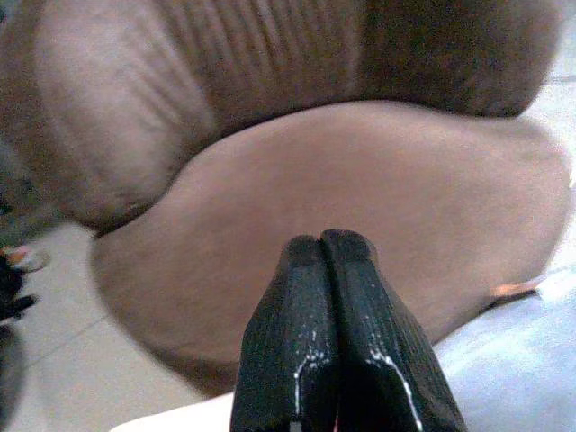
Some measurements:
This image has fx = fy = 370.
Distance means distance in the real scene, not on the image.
Straight-line distance, the spot at pixel (82, 17) to the spot at pixel (515, 84): 696 mm.
Of the two, the spot at pixel (333, 44) and the spot at pixel (82, 17), the farther is the spot at pixel (333, 44).
Relative to the spot at pixel (324, 243), the spot at pixel (521, 237) is further back by 368 mm.
Comparing how far the spot at pixel (454, 184) and the spot at pixel (515, 84) are from the camera, the nearer is the spot at pixel (454, 184).
The distance between the lens and the spot at pixel (163, 174) is 626 mm.
